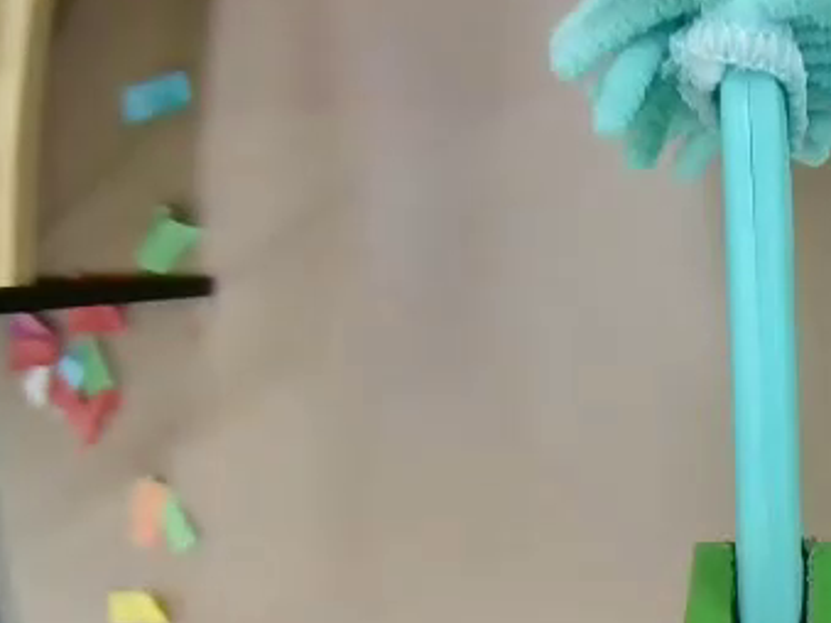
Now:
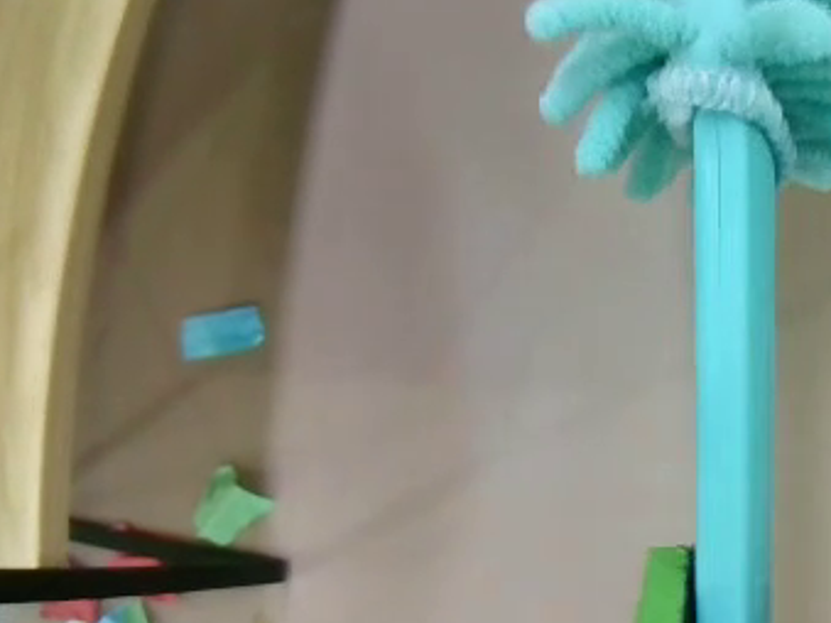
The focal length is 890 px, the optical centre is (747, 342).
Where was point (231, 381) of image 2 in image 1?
[163, 134]
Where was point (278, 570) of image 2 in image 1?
[206, 286]
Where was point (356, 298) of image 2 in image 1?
[263, 50]
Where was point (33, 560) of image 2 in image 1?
[6, 277]
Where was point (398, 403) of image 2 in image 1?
[299, 133]
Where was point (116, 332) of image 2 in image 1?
[65, 110]
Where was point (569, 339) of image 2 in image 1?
[437, 67]
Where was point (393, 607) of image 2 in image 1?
[299, 305]
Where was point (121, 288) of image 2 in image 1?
[67, 72]
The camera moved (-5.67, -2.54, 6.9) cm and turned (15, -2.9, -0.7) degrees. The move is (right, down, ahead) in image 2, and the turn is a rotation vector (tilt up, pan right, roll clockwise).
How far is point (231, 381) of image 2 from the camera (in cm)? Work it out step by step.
Match in image 1: (163, 134)
Lens distortion: too large to triangulate
Depth by eye: about 37.8 cm
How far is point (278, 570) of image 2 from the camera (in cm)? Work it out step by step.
Match in image 1: (206, 286)
Lens distortion: too large to triangulate
Depth by eye: about 35.6 cm
